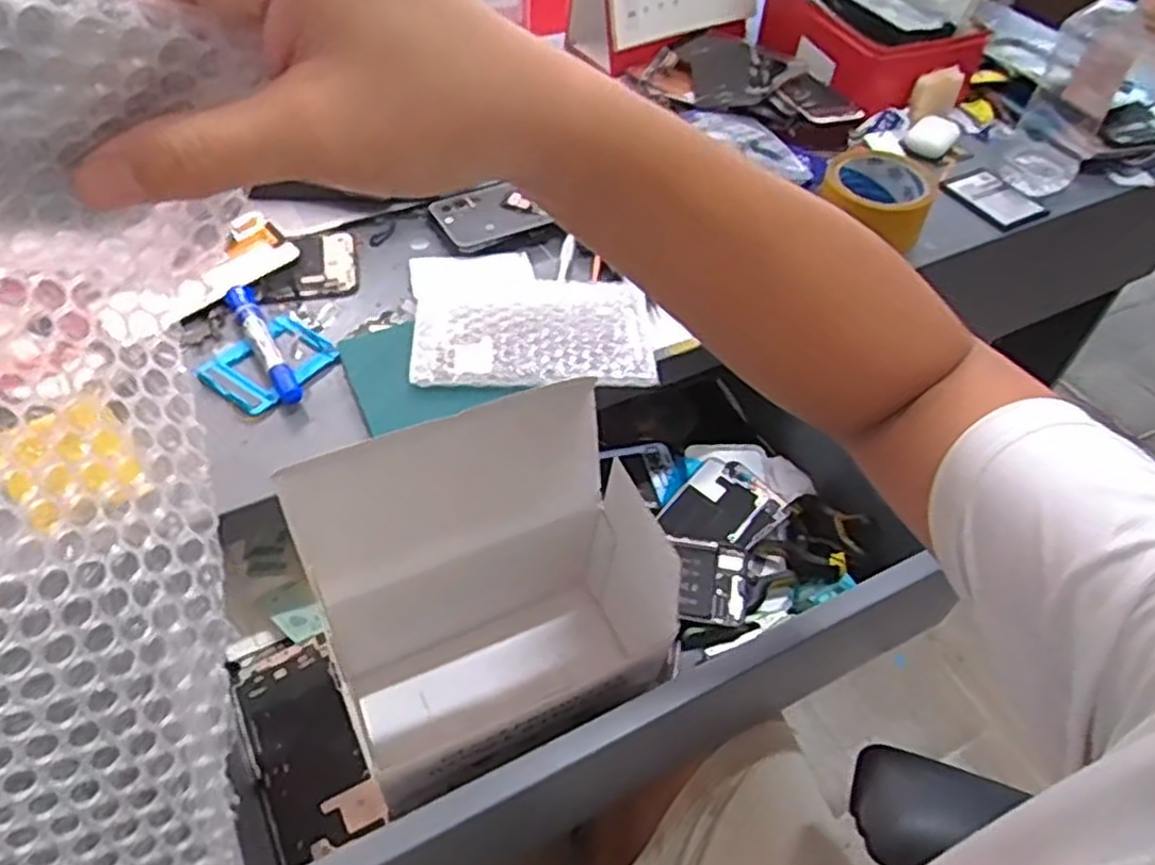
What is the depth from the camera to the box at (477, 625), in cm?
50.8
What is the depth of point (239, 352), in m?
0.59
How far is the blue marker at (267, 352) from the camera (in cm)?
59.6
